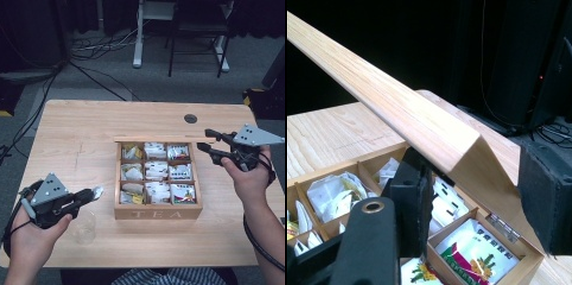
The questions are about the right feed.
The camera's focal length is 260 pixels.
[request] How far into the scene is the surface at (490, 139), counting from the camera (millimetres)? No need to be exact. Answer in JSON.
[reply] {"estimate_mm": 538}
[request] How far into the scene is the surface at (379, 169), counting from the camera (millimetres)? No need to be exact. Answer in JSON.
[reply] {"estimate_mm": 346}
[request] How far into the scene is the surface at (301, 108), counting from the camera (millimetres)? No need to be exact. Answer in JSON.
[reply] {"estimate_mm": 999}
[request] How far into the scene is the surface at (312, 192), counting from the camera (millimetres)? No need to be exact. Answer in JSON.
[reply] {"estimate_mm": 293}
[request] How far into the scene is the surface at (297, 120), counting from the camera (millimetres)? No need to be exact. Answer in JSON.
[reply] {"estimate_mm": 535}
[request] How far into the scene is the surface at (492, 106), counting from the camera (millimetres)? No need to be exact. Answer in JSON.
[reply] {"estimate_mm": 1787}
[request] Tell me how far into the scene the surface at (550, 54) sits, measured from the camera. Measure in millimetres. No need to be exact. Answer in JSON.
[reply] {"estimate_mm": 1506}
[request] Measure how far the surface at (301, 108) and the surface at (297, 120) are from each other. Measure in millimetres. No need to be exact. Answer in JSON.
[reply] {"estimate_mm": 516}
